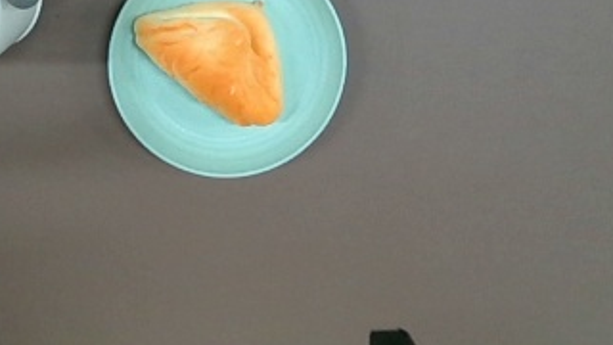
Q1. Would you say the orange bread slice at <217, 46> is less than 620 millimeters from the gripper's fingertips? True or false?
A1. True.

